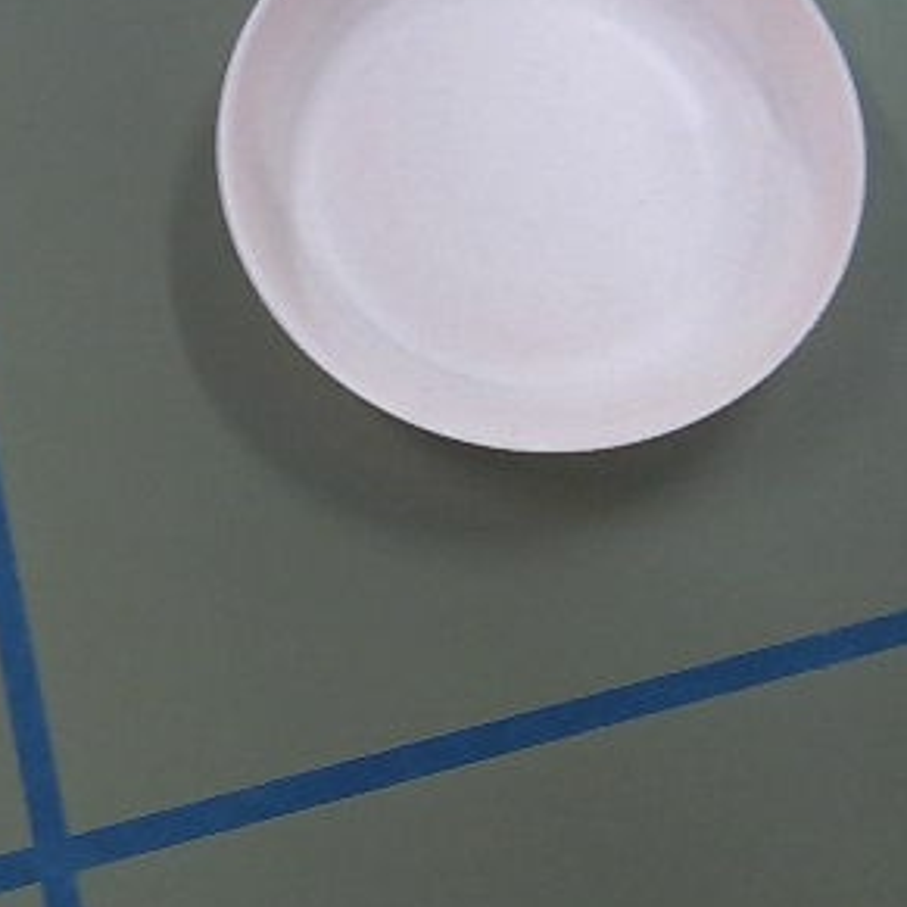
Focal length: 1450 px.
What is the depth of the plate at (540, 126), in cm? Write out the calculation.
Physical size ≈ 20.1 cm
Opposite edges: (219, 154), (861, 154)
Size in the image = 861 - 219 = 642 px
Distance from the camera = focal length · physical size / size in the image = 1450 · 20.1 / 642 = 45.4 cm
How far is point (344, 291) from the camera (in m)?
0.454
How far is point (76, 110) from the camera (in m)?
0.477
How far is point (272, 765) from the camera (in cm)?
42.6
